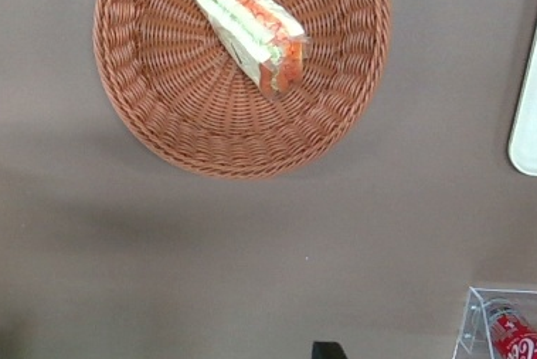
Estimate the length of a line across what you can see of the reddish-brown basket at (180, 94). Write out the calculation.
Actual size: about 29.1 cm
Edge pixels: (95, 26), (388, 26)
Size in the image = 388 - 95 = 293 px
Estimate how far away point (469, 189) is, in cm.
64.2
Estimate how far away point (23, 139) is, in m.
0.65
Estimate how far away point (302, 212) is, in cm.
66.0
